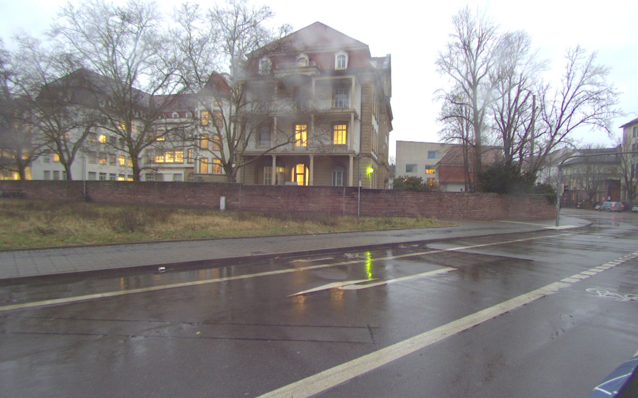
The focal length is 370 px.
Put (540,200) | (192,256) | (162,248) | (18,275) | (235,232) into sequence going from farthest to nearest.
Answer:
(540,200)
(235,232)
(162,248)
(192,256)
(18,275)

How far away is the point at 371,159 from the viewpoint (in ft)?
143

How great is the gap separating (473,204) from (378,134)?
904 inches

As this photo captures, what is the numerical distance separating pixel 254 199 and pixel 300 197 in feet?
13.7

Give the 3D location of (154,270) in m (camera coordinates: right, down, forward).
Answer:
(-3.55, 1.48, 7.97)

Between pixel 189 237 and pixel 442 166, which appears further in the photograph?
pixel 442 166

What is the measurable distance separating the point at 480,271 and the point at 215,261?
6187 mm

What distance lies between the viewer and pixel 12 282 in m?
6.38

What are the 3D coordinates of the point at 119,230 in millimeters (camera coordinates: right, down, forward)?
(-6443, 968, 11898)

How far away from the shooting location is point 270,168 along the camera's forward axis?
1695 inches

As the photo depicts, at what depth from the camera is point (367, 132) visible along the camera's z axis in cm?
4288

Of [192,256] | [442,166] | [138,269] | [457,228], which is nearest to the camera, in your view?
[138,269]

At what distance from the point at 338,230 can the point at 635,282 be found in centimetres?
1001

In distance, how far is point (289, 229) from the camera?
1518 centimetres

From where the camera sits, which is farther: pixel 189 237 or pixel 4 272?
pixel 189 237

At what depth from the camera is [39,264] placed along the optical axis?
288 inches

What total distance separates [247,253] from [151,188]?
29517 millimetres

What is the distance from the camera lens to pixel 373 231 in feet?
54.8

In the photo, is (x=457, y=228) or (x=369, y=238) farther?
(x=457, y=228)

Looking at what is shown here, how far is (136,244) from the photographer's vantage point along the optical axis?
1023 cm

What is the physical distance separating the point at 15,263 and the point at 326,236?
9458mm

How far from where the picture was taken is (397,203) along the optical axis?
30779 mm

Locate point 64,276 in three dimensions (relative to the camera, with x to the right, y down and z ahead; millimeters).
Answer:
(-4838, 1410, 6946)
